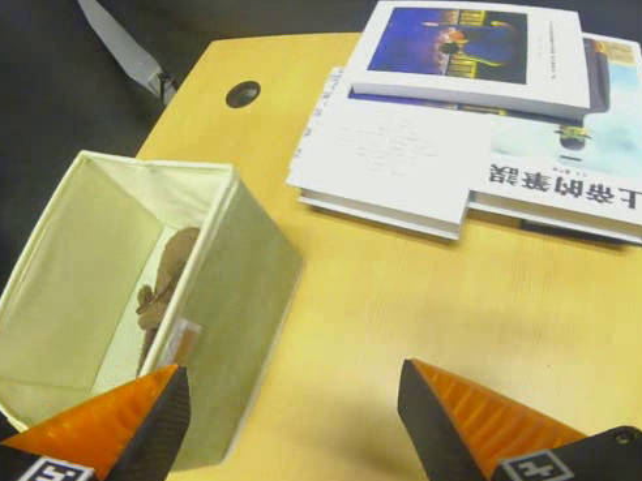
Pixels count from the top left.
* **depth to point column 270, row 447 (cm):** 35.5
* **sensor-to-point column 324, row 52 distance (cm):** 58.6
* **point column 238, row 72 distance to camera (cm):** 63.2
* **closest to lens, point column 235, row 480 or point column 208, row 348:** point column 208, row 348
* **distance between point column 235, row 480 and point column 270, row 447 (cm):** 5.7
